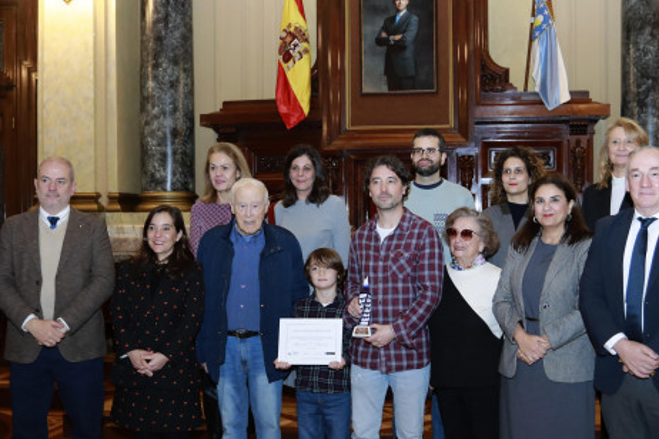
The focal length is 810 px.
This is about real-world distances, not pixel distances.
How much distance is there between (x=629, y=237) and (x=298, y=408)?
168cm

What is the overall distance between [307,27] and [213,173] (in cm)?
381

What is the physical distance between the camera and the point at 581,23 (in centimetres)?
740

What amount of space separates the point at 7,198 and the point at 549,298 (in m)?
6.86

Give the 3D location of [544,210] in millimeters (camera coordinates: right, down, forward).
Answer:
(873, -37, 3254)

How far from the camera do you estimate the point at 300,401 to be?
3.79 metres

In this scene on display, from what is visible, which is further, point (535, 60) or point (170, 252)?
point (535, 60)

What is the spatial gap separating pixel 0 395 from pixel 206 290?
3.24 metres

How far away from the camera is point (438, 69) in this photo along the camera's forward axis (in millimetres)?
7233

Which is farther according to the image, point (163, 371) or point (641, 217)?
point (163, 371)

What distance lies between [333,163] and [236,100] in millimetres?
1202

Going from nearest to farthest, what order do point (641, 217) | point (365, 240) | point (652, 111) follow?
point (641, 217) < point (365, 240) < point (652, 111)

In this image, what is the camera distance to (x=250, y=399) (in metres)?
3.86

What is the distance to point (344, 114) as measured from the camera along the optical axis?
24.1ft

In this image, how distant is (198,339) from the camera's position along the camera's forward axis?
380cm

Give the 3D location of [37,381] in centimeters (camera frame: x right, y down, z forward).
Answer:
(-134, 75, 386)

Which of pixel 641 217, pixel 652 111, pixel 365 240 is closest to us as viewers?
pixel 641 217

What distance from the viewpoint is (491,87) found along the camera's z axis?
282 inches

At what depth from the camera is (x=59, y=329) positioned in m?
3.72

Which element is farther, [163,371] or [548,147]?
[548,147]

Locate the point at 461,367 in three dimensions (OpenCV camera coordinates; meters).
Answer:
(0.58, 0.64, 3.50)

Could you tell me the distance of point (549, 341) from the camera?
10.4 ft

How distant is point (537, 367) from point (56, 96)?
18.2 feet
